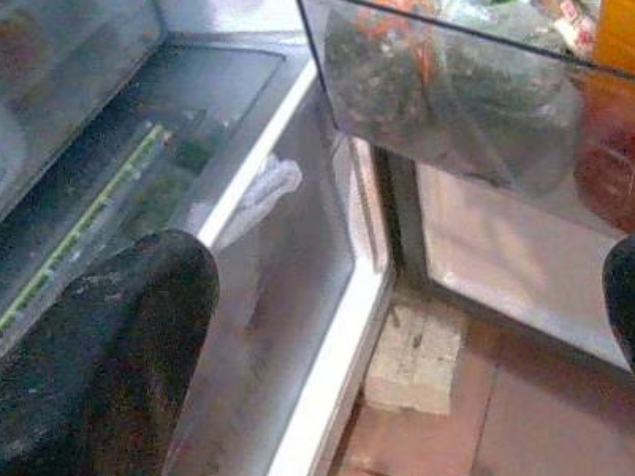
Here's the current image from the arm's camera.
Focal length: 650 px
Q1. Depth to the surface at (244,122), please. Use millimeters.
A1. 448 millimeters

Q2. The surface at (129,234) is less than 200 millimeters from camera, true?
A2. no

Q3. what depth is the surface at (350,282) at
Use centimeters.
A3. 67.1 centimeters

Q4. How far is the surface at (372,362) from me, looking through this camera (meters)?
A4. 0.706 meters

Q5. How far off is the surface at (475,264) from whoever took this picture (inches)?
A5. 24.8 inches

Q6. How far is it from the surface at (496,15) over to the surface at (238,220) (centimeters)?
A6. 19.2 centimeters

